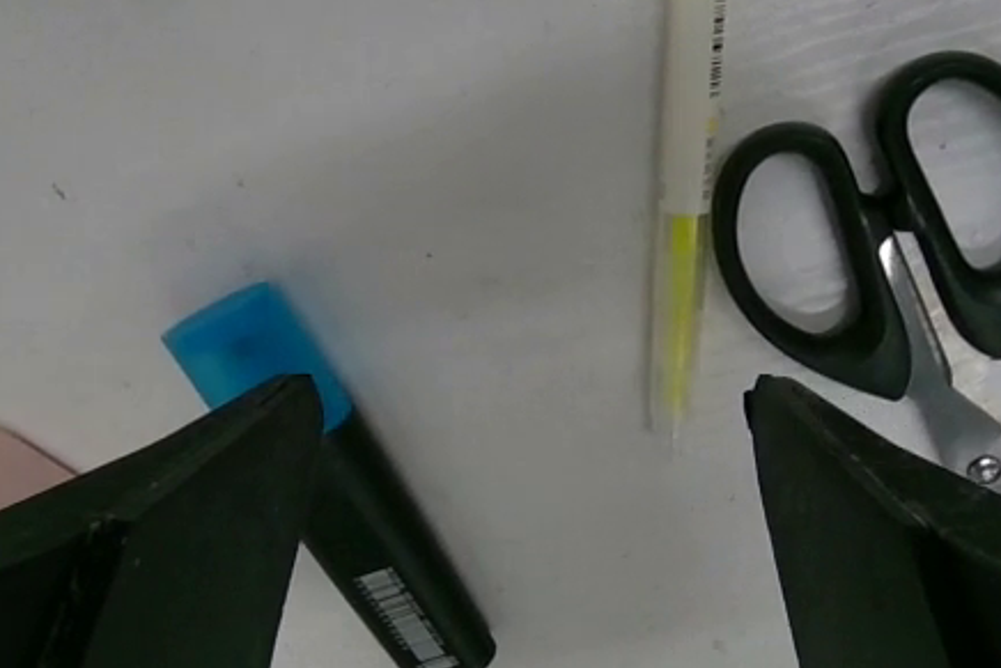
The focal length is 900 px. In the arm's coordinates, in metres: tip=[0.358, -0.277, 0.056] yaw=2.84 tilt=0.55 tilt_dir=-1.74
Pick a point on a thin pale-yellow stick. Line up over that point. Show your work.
Thin pale-yellow stick: pixel (687, 168)
Where the gripper would land: (555, 312)
Gap right in the image ≈ 0.026 m
Gap up in the image ≈ 0.031 m
Image right, in the arm's axes = (cos(yaw), sin(yaw)) = (cos(2.84), sin(2.84)) = (-0.955, 0.297)
Image up, in the arm's axes = (-sin(yaw), cos(yaw)) = (-0.297, -0.955)
Move = gap right × image right + gap up × image up = 0.026 × (-0.955, 0.297) + 0.031 × (-0.297, -0.955) = (-0.034, -0.022) m
Target = tip + move = (0.358, -0.277) + (-0.034, -0.022) = (0.324, -0.299) m
Length of the move = √((-0.034)² + (-0.022)²) = 0.040 m
Lined up before the move (within 0.02 m)? 0.040 ≥ 0.02, so no
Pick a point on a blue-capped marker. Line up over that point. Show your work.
Blue-capped marker: pixel (329, 508)
Where the gripper would land: (555, 312)
Gap right in the image ≈ -0.048 m
Gap up in the image ≈ -0.041 m
Image right, in the arm's axes = (cos(yaw), sin(yaw)) = (cos(2.84), sin(2.84)) = (-0.955, 0.297)
Image up, in the arm's axes = (-sin(yaw), cos(yaw)) = (-0.297, -0.955)
Move = gap right × image right + gap up × image up = -0.048 × (-0.955, 0.297) + (-0.041) × (-0.297, -0.955) = (0.058, 0.025) m
Target = tip + move = (0.358, -0.277) + (0.058, 0.025) = (0.416, -0.252) m
Length of the move = √(0.058² + 0.025²) = 0.063 m
Lined up before the move (within 0.02 m)? 0.063 ≥ 0.02, so no
